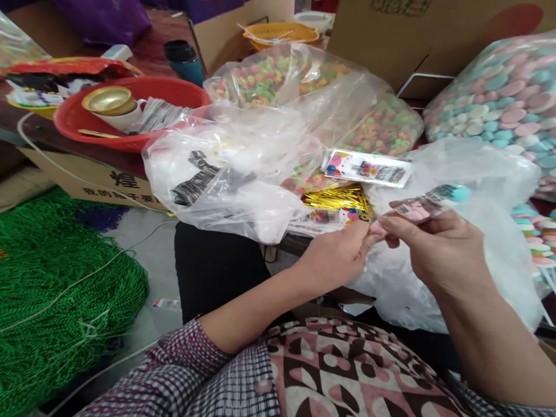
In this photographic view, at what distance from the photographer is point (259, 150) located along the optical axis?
1.050 ft

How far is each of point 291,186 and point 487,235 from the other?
29.4cm

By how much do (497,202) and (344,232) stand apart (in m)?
0.216

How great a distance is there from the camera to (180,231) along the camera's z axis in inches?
11.43

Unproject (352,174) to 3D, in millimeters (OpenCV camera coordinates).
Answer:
(139, -84, 335)

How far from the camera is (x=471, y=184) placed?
0.237 meters

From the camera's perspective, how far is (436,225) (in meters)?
0.184

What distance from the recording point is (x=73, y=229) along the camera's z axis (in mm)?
949

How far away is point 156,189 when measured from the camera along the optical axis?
299 millimetres

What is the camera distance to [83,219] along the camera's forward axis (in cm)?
96.5

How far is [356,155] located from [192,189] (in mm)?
292

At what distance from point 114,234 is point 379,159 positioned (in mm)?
1303

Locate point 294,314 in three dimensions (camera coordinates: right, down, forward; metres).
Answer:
(0.036, 0.300, 0.385)

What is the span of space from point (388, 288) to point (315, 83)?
0.613 meters

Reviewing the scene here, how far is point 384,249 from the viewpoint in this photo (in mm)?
267

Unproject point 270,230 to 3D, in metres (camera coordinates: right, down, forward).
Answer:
(-0.011, 0.046, 0.287)

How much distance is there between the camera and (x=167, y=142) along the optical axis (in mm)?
261
